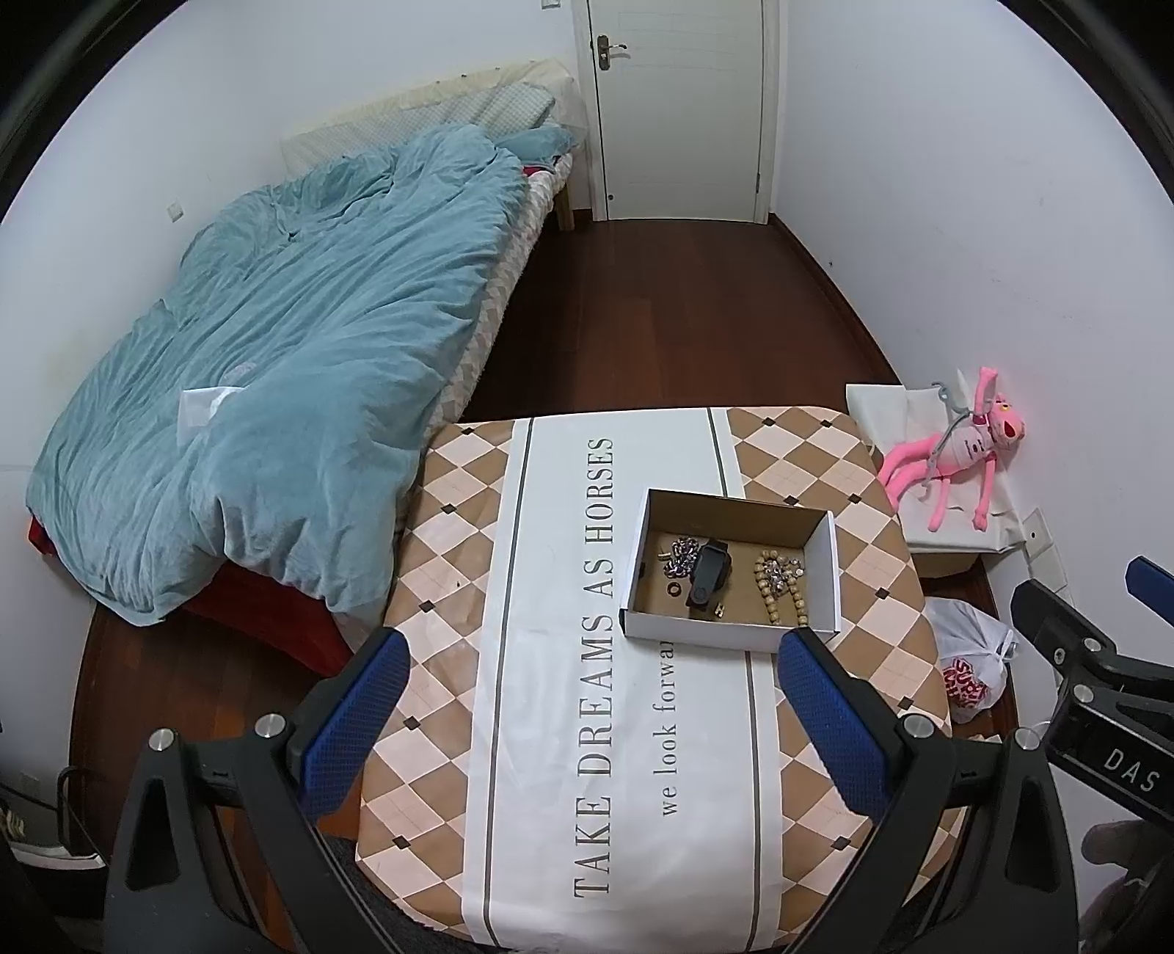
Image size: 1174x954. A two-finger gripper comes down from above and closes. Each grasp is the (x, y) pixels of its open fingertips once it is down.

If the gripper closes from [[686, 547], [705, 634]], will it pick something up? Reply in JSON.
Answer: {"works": false, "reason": "blocked"}

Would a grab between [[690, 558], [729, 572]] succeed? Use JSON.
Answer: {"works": true}

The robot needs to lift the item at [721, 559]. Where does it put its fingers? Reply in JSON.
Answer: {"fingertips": [[684, 575], [726, 588]]}

